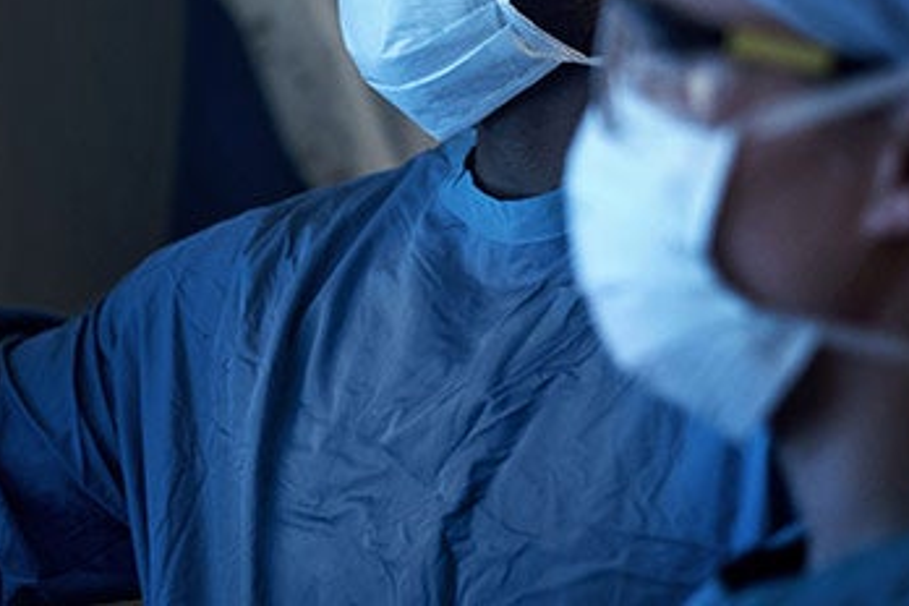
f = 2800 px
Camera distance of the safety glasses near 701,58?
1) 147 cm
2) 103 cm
2
